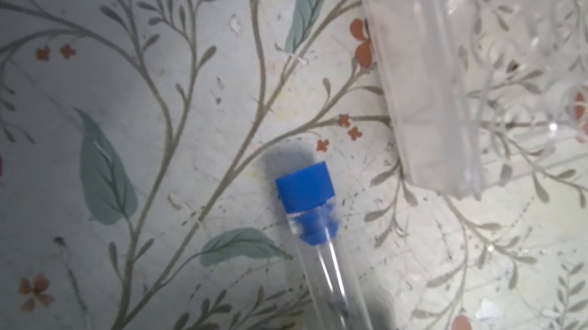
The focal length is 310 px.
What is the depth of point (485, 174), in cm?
10.1
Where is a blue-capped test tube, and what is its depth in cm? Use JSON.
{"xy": [331, 277], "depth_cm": 9.9}
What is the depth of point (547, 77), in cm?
10.0
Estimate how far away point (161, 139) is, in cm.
9.3
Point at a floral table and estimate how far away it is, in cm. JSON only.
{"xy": [31, 141], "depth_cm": 9.0}
